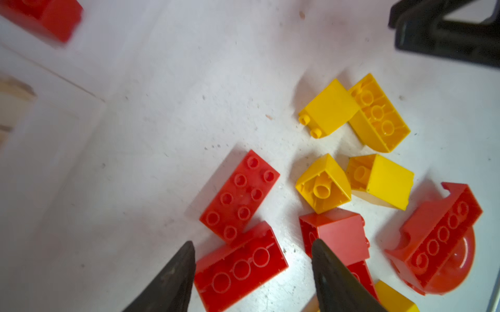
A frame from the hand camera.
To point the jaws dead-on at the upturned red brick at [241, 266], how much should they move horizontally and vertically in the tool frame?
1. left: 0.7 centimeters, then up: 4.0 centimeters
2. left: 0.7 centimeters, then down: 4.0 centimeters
2. left: 0.7 centimeters, then down: 4.0 centimeters

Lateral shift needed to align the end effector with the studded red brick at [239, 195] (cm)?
left: 0.8 centimeters

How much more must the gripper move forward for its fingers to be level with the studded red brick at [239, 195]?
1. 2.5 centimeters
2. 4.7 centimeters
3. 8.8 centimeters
2. 4.7 centimeters

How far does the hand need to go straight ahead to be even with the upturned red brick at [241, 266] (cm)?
2.0 centimeters

